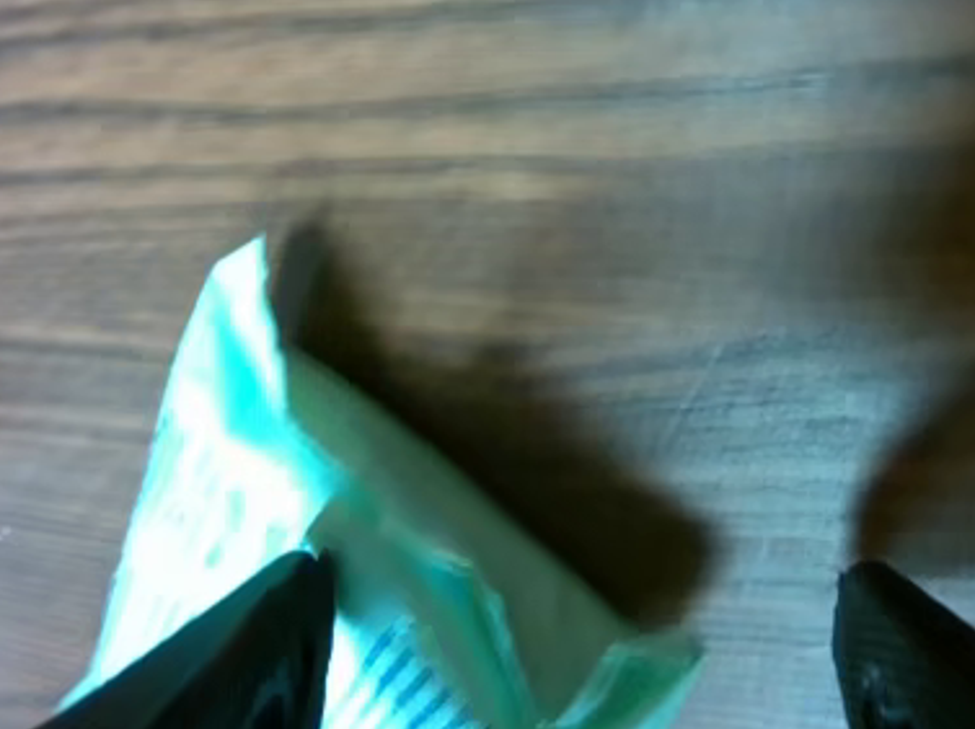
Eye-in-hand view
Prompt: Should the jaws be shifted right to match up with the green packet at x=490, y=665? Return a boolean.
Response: false

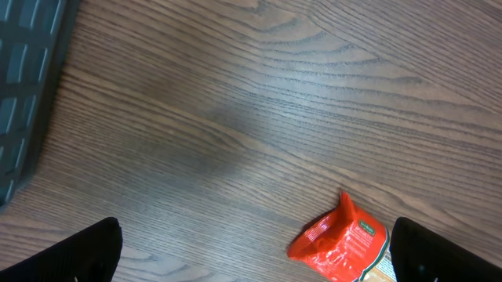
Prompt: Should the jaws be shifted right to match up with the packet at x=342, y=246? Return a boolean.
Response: true

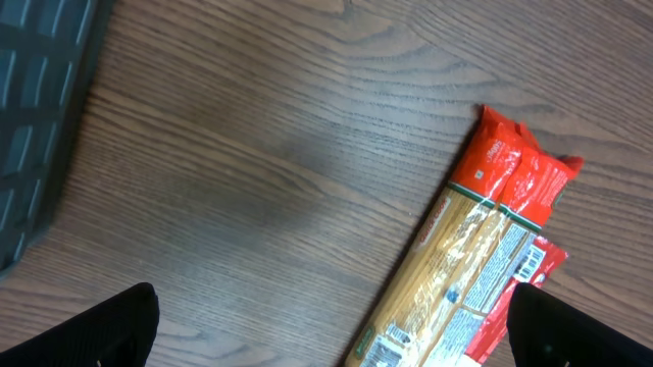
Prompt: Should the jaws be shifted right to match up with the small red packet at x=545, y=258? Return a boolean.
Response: true

